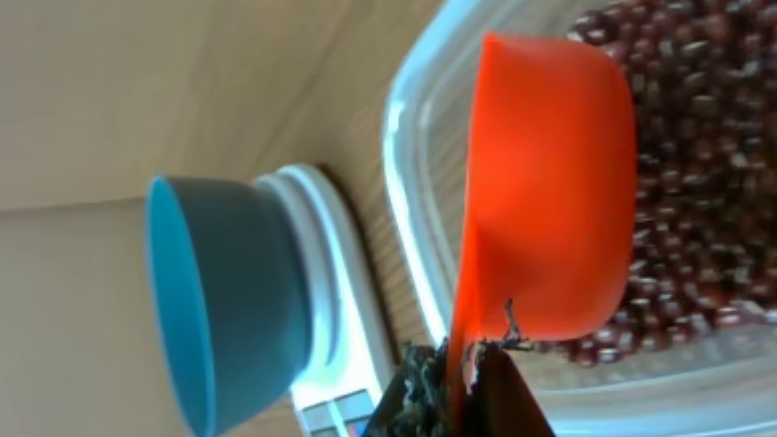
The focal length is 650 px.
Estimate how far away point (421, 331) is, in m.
0.364
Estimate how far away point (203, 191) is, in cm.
38.1
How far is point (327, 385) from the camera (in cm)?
42.5
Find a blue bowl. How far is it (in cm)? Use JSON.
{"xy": [225, 265], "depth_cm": 35.1}
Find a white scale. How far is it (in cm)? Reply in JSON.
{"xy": [335, 389], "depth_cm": 41.7}
